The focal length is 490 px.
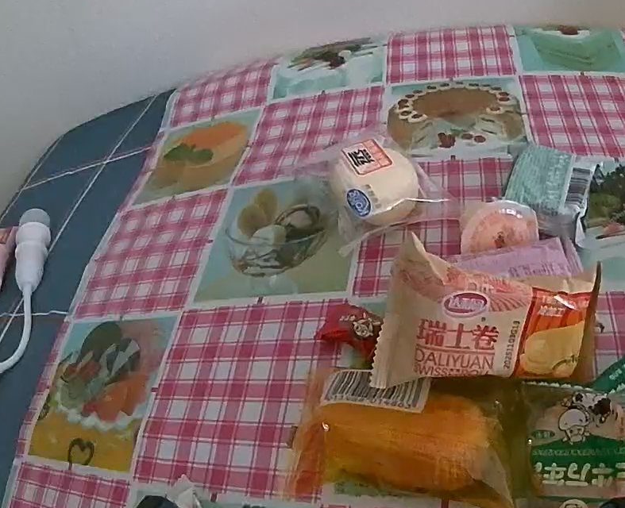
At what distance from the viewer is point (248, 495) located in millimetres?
230

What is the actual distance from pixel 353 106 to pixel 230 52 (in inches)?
9.77

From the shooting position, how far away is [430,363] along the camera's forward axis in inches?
7.41

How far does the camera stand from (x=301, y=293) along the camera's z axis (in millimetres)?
311

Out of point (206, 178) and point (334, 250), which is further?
point (206, 178)

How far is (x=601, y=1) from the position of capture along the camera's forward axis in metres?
0.421

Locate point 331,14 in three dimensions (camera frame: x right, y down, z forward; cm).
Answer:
(1.2, -28.7, 53.1)

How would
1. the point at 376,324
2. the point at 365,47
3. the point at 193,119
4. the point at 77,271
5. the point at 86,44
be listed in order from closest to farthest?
the point at 376,324 < the point at 77,271 < the point at 365,47 < the point at 193,119 < the point at 86,44

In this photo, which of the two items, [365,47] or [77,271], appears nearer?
[77,271]

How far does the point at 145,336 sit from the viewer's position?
335 mm

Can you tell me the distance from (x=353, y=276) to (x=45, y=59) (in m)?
0.646

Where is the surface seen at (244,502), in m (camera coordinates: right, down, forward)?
(-0.039, 0.126, 0.229)

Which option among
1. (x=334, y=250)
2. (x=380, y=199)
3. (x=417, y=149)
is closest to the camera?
(x=380, y=199)

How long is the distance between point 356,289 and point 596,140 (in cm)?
22.1

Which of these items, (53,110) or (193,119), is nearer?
(193,119)

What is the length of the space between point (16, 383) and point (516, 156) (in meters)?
0.430

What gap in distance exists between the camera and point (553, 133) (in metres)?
0.342

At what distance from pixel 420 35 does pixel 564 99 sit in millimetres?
171

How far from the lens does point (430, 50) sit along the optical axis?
17.84 inches

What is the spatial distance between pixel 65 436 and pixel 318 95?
14.70 inches

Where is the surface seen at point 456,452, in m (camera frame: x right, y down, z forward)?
(0.055, 0.076, 0.171)

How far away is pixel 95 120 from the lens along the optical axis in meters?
0.694

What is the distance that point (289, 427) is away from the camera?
250 mm
